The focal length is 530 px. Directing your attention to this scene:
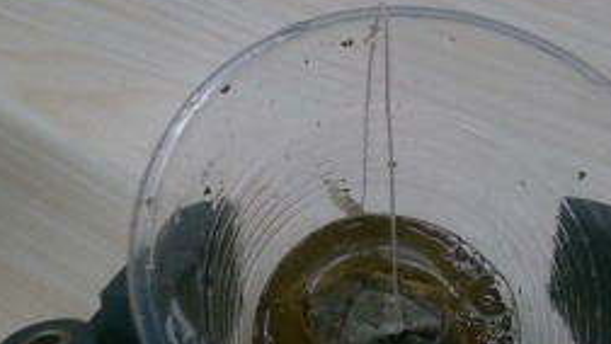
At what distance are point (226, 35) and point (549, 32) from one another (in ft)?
0.431

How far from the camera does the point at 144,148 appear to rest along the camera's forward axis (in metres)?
0.189

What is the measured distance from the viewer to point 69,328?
6.6 cm

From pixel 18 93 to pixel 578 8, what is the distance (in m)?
0.226

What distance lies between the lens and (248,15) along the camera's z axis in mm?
223

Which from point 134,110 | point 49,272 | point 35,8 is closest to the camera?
point 49,272

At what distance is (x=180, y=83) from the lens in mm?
204

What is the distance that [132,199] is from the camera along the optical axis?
17.8 cm

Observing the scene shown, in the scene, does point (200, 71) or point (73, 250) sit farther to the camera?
point (200, 71)

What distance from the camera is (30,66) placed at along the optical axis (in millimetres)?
213

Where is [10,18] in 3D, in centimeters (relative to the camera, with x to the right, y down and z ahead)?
(-12.0, -6.3, 22.9)

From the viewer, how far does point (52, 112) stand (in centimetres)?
20.0

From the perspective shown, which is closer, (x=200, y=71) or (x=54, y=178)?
(x=54, y=178)

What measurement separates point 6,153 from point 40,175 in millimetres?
17

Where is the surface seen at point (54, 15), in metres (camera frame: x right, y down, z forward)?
(-0.103, -0.064, 0.229)

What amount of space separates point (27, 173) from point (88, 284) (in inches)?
1.96

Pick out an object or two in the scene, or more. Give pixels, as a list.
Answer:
- clear cup (423,258)

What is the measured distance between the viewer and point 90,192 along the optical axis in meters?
0.180
